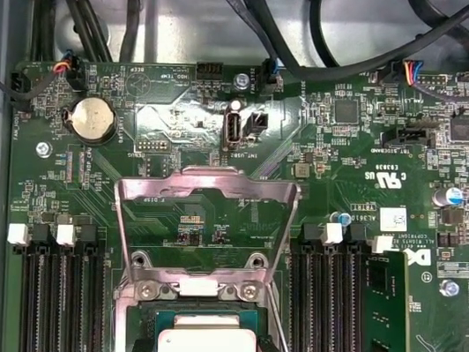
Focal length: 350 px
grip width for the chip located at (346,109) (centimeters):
1.1
